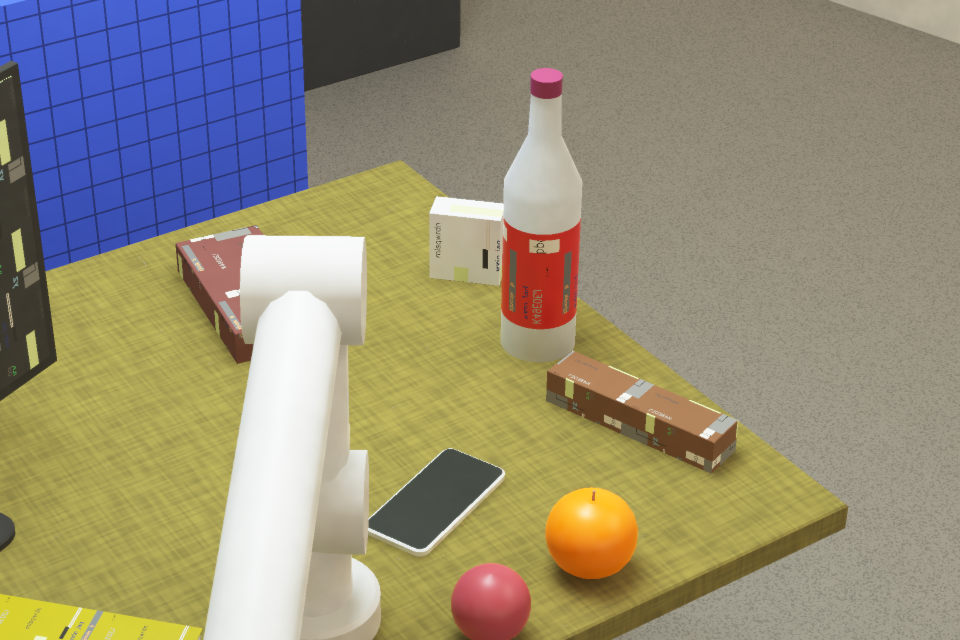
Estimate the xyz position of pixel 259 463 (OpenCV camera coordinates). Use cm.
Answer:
(-15.4, 10.0, 137.4)

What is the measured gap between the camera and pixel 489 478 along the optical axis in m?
1.806

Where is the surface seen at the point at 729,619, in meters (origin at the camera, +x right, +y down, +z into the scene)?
(0.327, 0.392, 2.578)

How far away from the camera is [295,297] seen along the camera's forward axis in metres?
1.467

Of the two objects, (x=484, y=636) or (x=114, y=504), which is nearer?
(x=484, y=636)

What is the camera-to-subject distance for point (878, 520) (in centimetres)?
274.9

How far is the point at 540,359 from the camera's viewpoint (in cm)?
197.3

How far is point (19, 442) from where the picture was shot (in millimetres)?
1856

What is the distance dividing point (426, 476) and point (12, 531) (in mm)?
373

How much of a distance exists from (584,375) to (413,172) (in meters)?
0.491

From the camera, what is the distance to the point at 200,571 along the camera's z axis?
5.600 feet

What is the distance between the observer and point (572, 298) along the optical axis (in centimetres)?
195.3

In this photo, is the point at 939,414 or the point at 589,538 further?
the point at 939,414

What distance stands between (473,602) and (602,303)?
5.361ft

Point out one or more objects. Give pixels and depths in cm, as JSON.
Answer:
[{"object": "bottle", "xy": [541, 234], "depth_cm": 189.1}, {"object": "phone", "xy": [434, 502], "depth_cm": 177.6}]

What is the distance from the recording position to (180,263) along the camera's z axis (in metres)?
2.087

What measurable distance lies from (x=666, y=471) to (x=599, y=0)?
2.477m

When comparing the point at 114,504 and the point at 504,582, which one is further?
the point at 114,504
